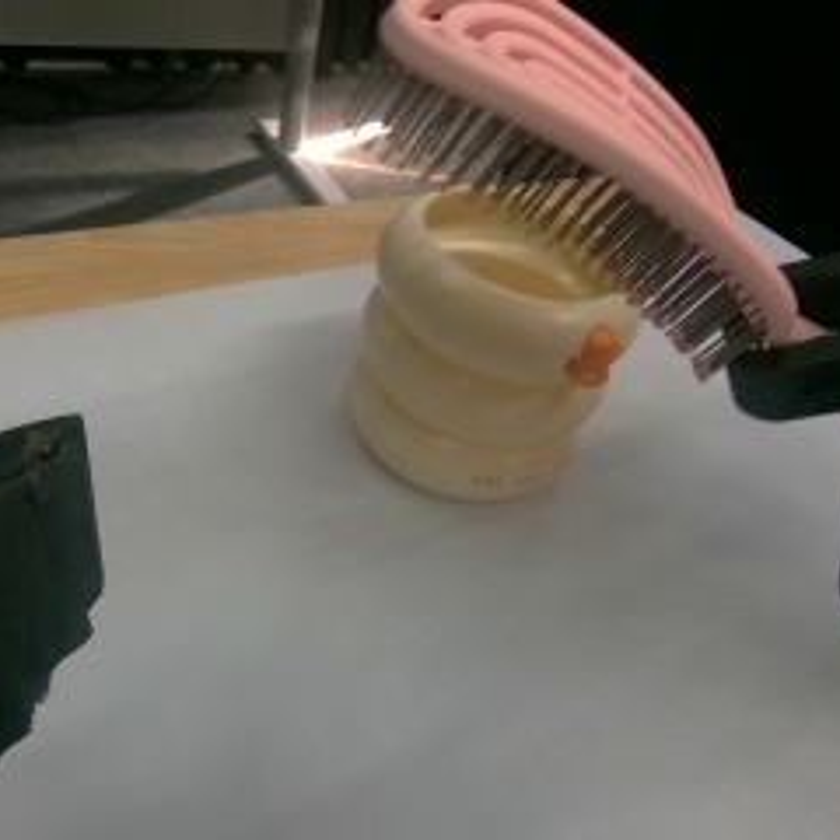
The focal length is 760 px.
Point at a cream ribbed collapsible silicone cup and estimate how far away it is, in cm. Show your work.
Location: (474, 407)
Endpoints: (368, 300), (587, 417)
Apparent span = sqrt((587 - 368)^2 + (417 - 300)^2) = 248 px
Physical span ≈ 9.6 cm
Distance from the camera = focal length * physical span / apparent span = 760 * 9.6 / 248 = 29.4 cm
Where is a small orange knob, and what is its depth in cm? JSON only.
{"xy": [586, 369], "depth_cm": 26.1}
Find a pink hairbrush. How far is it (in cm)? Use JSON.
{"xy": [526, 113], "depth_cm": 13.7}
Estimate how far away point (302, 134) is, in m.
1.83
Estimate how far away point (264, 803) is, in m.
0.21
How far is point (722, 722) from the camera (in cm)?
26.7
